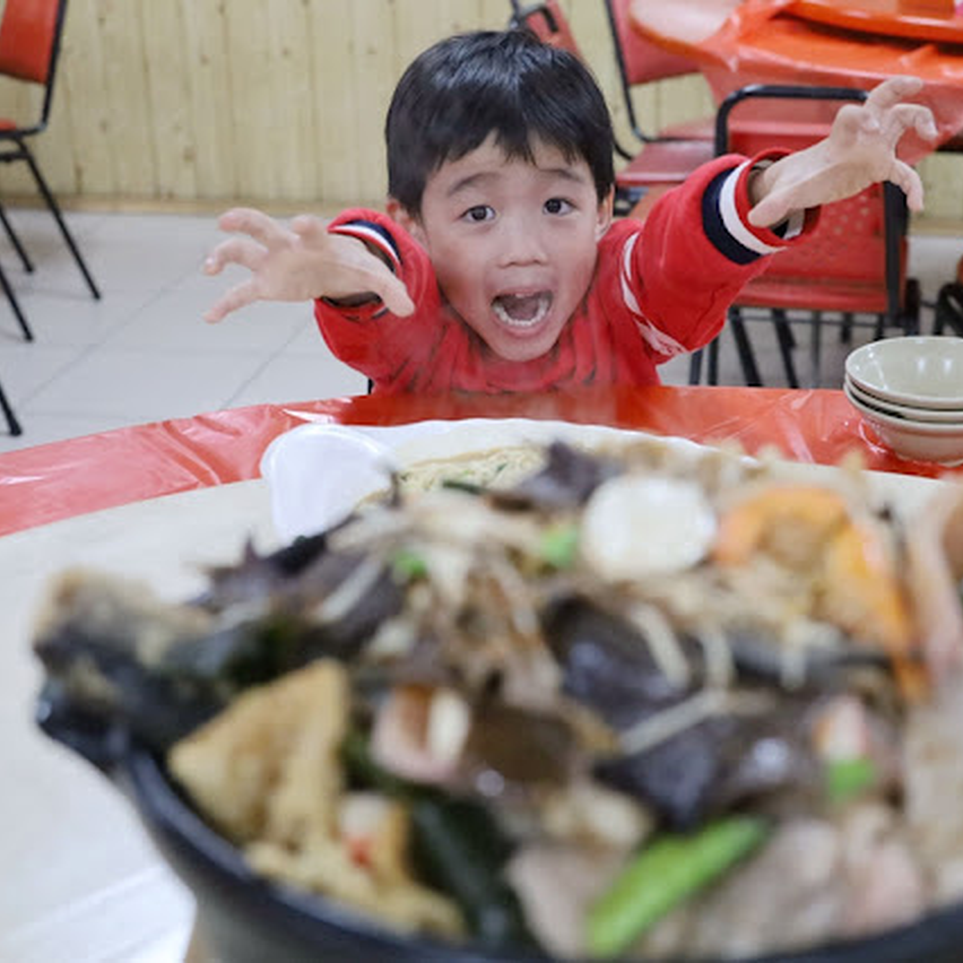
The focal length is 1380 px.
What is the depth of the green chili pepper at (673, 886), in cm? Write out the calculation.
Edges: (588, 950), (760, 817)
Real span ~ 6.6 cm
Span in the image = sqrt((760 - 588)**2 + (950 - 817)**2) = 217 px
Distance = focal length * real span / span in the image = 1380 * 6.6 / 217 = 42.0 cm
